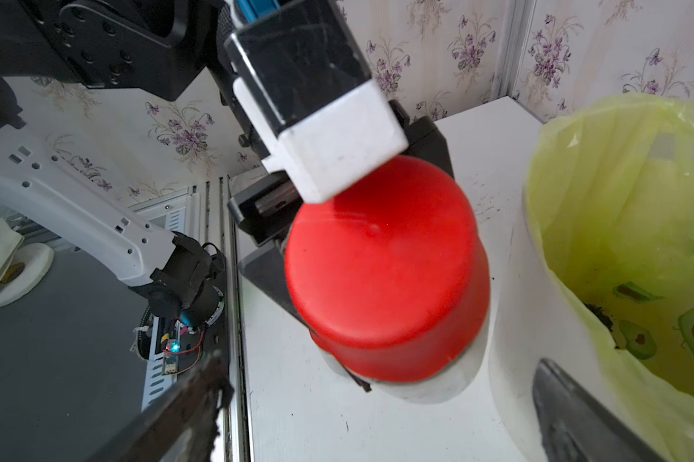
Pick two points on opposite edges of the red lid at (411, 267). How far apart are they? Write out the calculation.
Actual size ≈ 5.6 cm
Opposite edges: (306, 322), (477, 233)
Size in the image = √((477 - 306)² + (322 - 233)²) = 193 px
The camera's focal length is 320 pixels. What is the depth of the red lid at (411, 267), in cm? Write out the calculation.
Distance = focal length · actual size / size in the image = 320 · 5.6 / 193 = 9.3 cm
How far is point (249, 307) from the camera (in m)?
0.521
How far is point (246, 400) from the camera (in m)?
0.435
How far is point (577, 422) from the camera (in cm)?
7.1
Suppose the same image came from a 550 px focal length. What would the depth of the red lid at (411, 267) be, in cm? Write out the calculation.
Distance = focal length · actual size / size in the image = 550 · 5.6 / 193 = 16.0 cm
